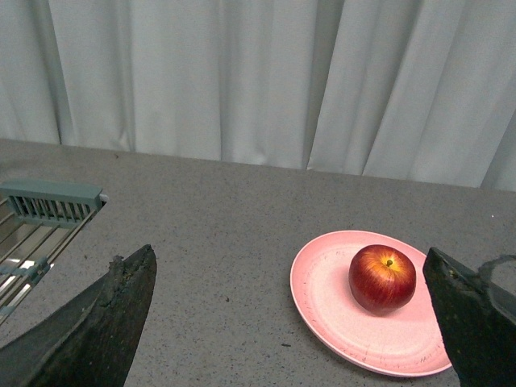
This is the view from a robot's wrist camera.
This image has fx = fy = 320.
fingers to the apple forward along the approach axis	20.6 cm.
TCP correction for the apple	Right: 13.9 cm / down: 20.1 cm.
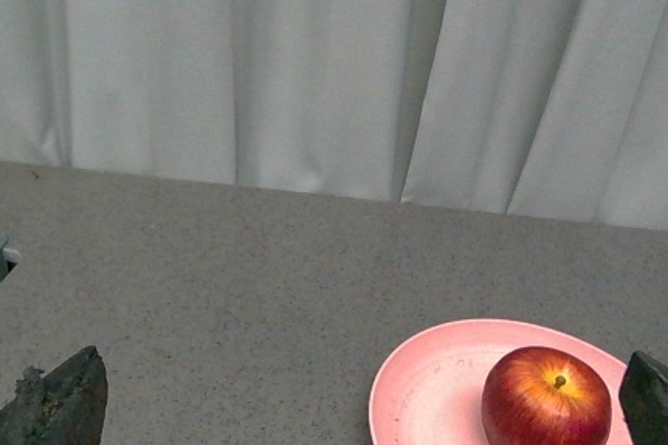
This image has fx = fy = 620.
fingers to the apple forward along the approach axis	20.6 cm.
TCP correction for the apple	Right: 14.1 cm / down: 20.2 cm.
